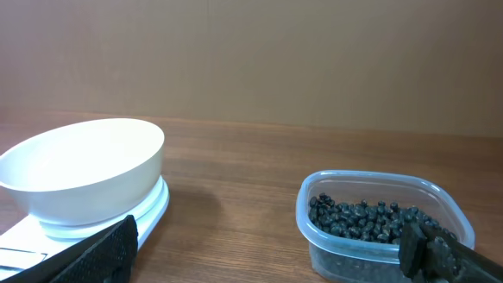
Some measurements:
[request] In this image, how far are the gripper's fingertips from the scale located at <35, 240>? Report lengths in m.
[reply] About 0.335 meters
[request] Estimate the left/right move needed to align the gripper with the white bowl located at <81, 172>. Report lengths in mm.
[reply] Left: 259 millimeters
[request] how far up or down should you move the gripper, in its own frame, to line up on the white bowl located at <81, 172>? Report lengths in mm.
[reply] Down: 132 millimeters
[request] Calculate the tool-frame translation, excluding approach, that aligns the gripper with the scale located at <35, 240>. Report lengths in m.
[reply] Left: 0.256 meters and down: 0.158 meters
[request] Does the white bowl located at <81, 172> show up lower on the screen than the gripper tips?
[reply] No
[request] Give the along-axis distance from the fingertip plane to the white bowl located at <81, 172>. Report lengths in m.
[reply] About 0.243 meters
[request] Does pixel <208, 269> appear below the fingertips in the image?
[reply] Yes
